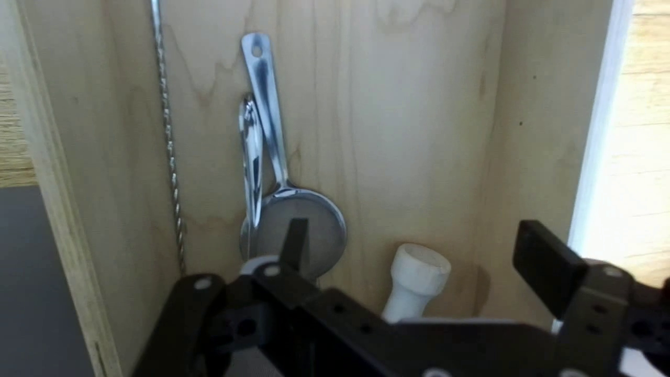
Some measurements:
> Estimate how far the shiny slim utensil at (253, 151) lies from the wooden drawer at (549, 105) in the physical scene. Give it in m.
Approximately 0.180 meters.
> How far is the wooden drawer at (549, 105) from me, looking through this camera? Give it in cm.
It's about 22.1 centimeters away.
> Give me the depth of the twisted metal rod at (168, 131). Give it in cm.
23.7 centimeters or so.
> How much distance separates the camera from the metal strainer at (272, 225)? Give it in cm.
Looks like 26.4 centimeters.
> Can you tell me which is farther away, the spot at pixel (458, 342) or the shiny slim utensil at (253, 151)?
I think the shiny slim utensil at (253, 151).
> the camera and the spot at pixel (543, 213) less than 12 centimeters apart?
Nope.
